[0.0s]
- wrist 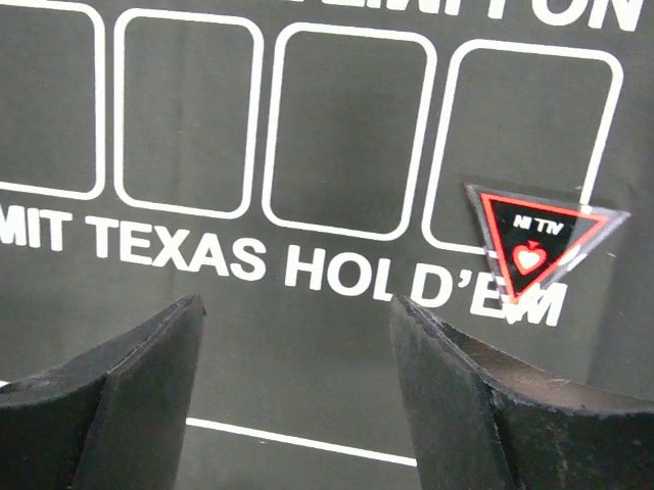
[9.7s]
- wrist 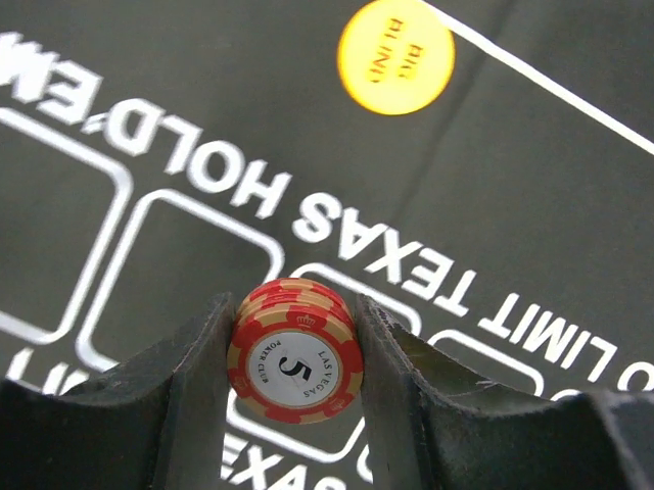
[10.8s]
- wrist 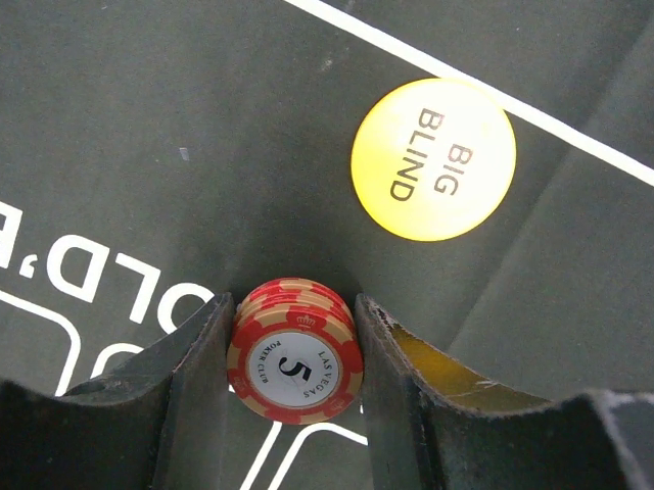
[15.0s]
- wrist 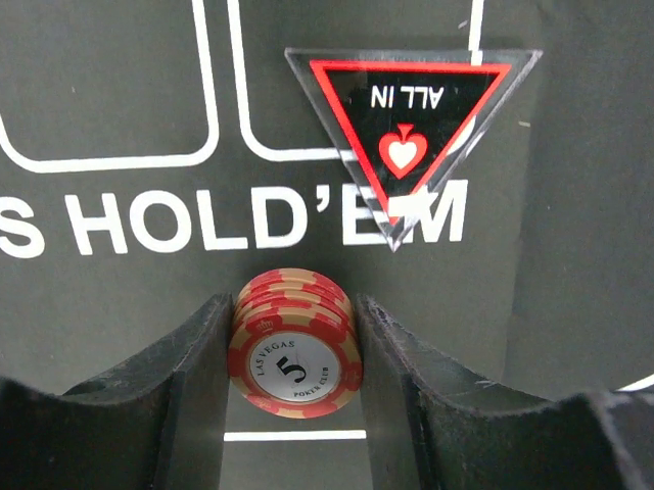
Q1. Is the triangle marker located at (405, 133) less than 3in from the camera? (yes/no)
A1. No.

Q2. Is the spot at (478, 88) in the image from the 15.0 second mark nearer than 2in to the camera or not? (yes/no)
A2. No.

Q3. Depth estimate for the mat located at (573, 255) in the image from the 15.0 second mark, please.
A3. ~6.4in.

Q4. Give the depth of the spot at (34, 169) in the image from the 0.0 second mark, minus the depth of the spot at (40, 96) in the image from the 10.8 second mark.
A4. 3.8in.

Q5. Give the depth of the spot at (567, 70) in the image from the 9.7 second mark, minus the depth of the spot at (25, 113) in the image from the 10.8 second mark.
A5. 3.2in.

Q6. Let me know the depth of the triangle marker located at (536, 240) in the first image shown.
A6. ~8.5in.

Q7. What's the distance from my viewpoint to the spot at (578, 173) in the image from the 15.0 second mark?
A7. ~5.9in.

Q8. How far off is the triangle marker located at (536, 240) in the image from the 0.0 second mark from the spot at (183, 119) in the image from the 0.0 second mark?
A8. ~7.1in.

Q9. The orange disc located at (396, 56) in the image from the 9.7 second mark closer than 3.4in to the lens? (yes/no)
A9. No.

